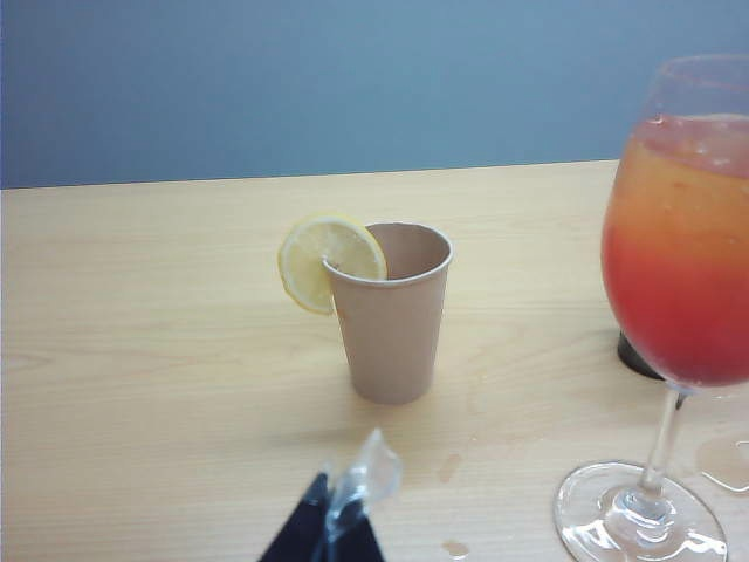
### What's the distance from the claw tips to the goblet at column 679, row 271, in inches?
That's about 4.6 in.

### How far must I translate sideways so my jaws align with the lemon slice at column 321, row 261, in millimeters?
My estimate is 27 mm to the left.

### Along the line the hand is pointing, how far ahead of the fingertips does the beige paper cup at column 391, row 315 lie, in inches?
Close to 6.8 in.

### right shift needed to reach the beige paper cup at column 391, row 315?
Yep.

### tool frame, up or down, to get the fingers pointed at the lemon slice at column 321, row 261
To aim directly at the lemon slice at column 321, row 261, the end effector must shift, in its own frame, down.

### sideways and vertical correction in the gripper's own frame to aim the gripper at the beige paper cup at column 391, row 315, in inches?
It's 0.4 in to the right and 2.8 in down in the gripper's frame.

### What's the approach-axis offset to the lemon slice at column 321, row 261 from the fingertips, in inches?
Roughly 7.7 in.

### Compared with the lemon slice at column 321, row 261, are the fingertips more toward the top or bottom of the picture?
The fingertips are nearer the bottom of the picture than the lemon slice at column 321, row 261.

